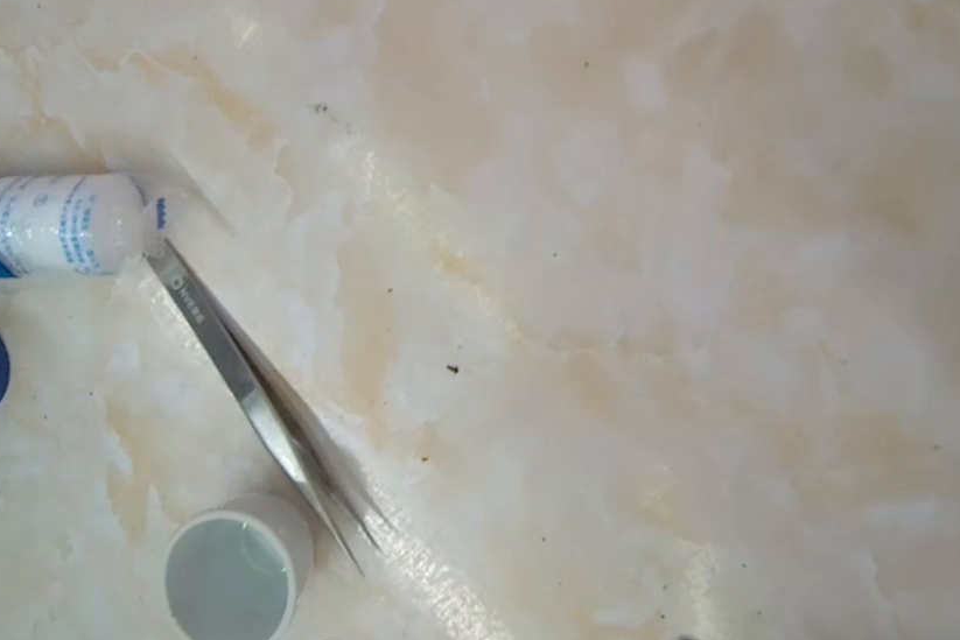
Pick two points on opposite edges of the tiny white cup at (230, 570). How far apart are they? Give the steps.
Real size ≈ 4.3 cm
Edges: (168, 545), (296, 598)
Apparent size = √((296 − 168)² + (598 − 545)²) = 139 px
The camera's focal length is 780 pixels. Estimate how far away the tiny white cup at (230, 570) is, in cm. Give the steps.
Depth = focal length × real size ÷ apparent size = 780 × 4.3 ÷ 139 = 24.1 cm
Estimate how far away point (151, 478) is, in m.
0.28
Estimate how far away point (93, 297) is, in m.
0.28
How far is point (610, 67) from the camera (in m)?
0.26
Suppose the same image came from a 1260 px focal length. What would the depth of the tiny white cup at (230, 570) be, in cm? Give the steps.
Depth = focal length × real size ÷ apparent size = 1260 × 4.3 ÷ 139 = 39.0 cm
